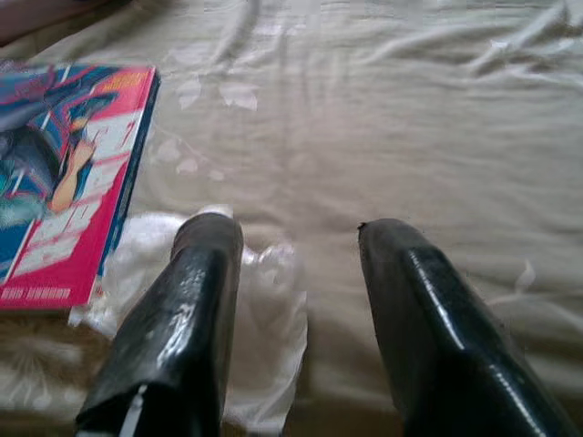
viewer distance to point 302,289:
21.7 cm.
depth to point 421,299:
6.3 cm.
point 267,308 observed depth:
20.8 cm.
depth to point 248,358:
19.8 cm.
camera range to point 96,63:
32.5 cm.
